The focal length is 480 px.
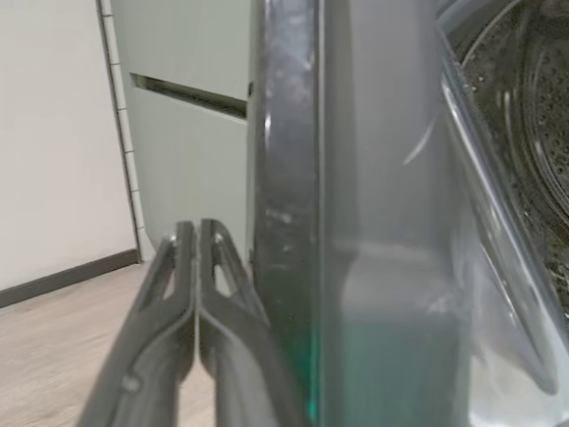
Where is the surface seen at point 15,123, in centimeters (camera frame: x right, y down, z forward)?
(-61.9, -20.5, 101.0)

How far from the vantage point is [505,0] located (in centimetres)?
31.5

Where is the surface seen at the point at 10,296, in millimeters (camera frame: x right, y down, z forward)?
(-667, 208, 1098)

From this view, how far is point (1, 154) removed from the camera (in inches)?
39.78

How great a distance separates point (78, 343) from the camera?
95.4 centimetres

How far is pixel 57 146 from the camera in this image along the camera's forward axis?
1088 mm

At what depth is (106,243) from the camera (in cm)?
124.3

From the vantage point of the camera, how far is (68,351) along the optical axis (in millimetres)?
931

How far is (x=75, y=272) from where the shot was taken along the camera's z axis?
1.179m

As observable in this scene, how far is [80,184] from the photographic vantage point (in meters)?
1.150

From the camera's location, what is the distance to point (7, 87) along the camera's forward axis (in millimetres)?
978

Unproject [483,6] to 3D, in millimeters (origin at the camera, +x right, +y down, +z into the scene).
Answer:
(128, -135, 325)
